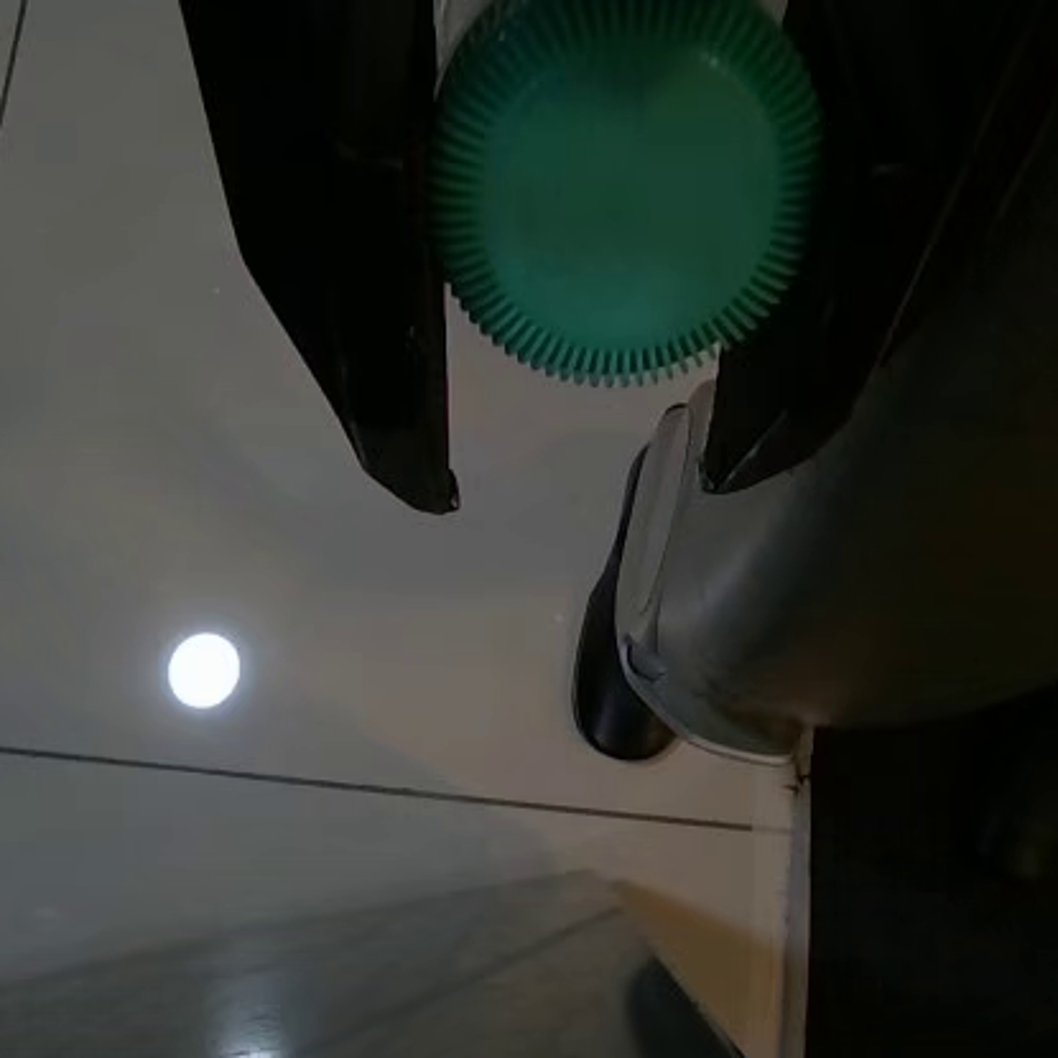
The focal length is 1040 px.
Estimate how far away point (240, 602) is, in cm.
61.7
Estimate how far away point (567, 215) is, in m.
0.079
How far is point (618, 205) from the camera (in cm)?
7.8
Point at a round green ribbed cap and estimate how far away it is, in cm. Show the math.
Location: (623, 141)
Edges: (432, 191), (809, 191)
Apparent size = 809 - 432 = 377 px
True size ≈ 2.8 cm
Distance from the camera = focal length · true size / apparent size = 1040 · 2.8 / 377 = 7.7 cm
